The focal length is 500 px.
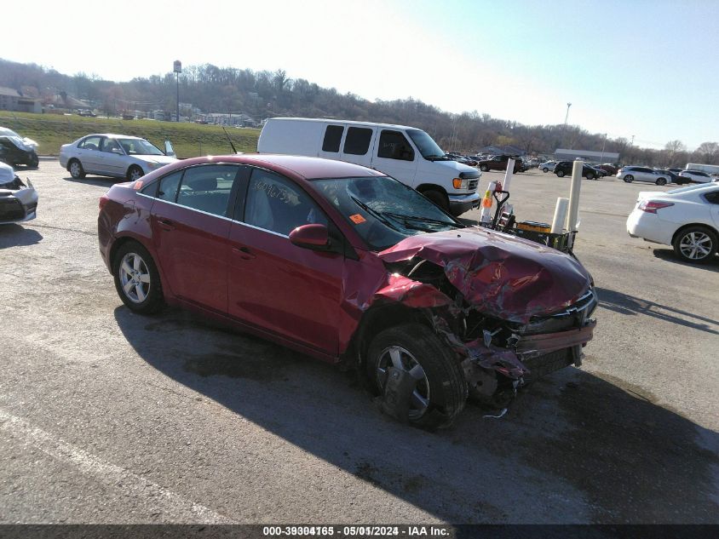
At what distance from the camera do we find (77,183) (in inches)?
598

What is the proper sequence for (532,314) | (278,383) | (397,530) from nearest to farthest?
(397,530)
(532,314)
(278,383)

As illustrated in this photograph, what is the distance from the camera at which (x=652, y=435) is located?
11.6 feet

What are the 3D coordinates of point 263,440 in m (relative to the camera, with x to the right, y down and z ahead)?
(-0.61, 1.09, 3.16)

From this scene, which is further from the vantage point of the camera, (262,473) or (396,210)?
(396,210)

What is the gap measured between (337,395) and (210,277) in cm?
150

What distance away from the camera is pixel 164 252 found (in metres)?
4.60

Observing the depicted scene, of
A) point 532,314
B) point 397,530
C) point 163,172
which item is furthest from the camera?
point 163,172

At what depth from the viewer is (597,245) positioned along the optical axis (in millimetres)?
10886

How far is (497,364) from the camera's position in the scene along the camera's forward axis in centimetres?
312

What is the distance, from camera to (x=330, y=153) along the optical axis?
12266 mm

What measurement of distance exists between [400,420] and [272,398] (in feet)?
3.16

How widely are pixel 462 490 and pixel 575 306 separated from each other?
1.52 metres

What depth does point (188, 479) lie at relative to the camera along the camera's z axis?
277cm

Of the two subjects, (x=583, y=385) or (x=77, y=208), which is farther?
(x=77, y=208)

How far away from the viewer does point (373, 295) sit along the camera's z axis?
3340 millimetres

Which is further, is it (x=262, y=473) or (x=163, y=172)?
(x=163, y=172)

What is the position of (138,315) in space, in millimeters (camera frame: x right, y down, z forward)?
(-2242, 466, 5057)

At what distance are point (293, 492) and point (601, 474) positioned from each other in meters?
1.87

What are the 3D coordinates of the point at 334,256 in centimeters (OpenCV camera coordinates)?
(-18, -9, 356)

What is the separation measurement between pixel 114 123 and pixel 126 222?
57.9 metres

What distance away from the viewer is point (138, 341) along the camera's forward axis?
450 centimetres

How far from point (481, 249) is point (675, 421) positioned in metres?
2.04
